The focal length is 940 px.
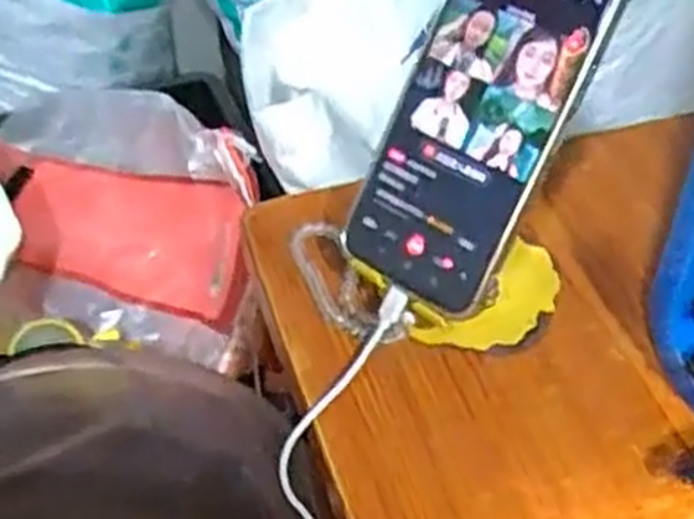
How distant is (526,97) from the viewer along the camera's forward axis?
41.2 cm

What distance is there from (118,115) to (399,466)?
0.653 meters

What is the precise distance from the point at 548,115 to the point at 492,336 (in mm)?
118

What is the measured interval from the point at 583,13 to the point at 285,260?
0.192m

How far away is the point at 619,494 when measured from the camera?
0.402m

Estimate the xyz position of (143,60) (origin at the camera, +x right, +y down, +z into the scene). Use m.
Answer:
(-0.244, -0.239, 1.162)

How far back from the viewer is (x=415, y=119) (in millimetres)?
443

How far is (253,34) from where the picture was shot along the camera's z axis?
0.758 m

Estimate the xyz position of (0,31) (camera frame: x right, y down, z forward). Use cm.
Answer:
(-39.7, -26.1, 112.2)

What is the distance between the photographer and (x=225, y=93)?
120.2cm

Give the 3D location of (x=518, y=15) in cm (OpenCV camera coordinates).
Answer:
(7.6, -10.8, 41.6)

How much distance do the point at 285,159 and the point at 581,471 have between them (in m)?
0.301

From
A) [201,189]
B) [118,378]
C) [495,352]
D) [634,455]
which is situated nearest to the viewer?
[634,455]

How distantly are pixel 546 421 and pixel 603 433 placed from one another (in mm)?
27

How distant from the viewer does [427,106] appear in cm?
43.9

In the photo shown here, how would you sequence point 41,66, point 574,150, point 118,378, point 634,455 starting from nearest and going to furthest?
point 634,455 → point 574,150 → point 118,378 → point 41,66

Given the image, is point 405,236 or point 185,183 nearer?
point 405,236

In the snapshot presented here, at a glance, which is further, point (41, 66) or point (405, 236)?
point (41, 66)

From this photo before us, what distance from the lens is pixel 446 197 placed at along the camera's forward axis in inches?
17.00

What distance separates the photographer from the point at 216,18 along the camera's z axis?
1106mm

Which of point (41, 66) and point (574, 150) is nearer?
point (574, 150)

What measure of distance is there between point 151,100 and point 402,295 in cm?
55.3

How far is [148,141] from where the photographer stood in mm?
945
